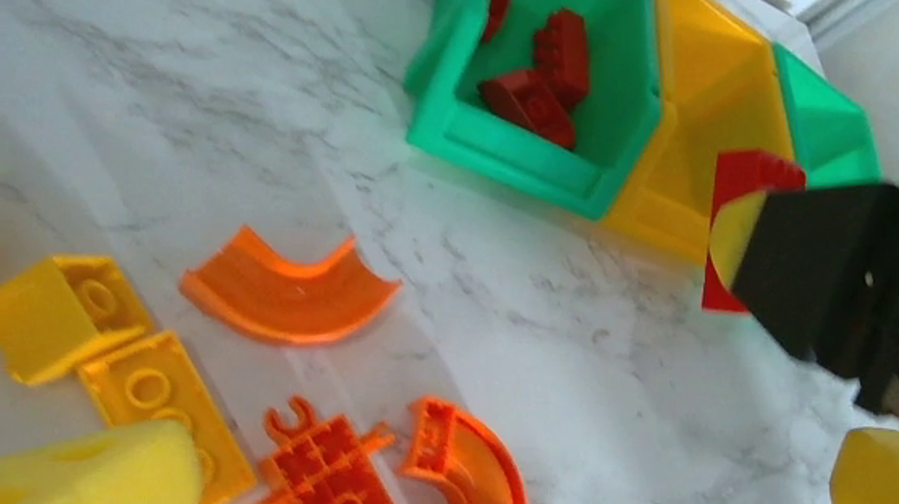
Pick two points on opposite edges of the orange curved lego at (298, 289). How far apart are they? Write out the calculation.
Real span ≈ 8.3 cm
Edge pixels: (182, 277), (391, 300)
Apparent span = √((391 − 182)² + (300 − 277)²) = 210 px
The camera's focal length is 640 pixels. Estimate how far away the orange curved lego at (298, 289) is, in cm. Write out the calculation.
Distance = focal length × real span / apparent span = 640 × 8.3 / 210 = 25.3 cm
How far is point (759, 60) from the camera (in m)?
0.451
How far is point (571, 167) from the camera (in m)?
0.337
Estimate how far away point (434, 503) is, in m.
0.272
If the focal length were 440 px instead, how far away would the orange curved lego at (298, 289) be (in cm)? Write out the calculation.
Distance = focal length × real span / apparent span = 440 × 8.3 / 210 = 17.4 cm
